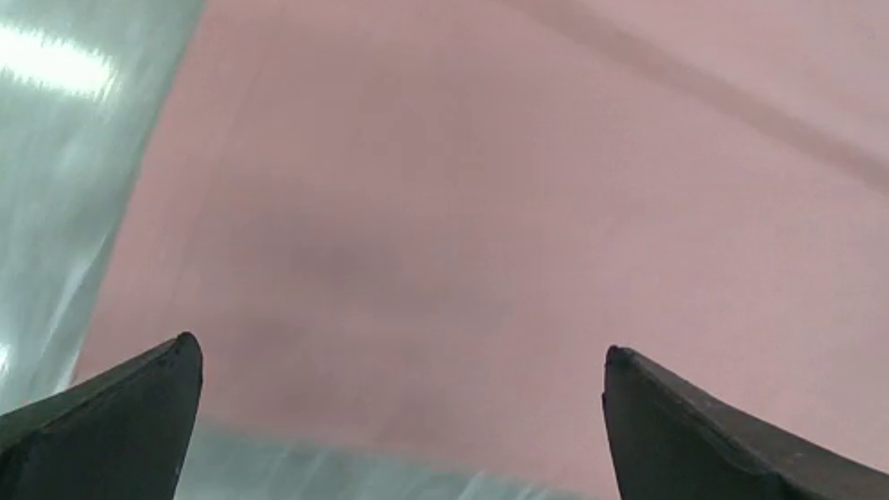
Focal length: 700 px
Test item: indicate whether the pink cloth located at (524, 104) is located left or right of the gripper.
right
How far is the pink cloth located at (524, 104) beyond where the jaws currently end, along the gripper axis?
17.0 cm
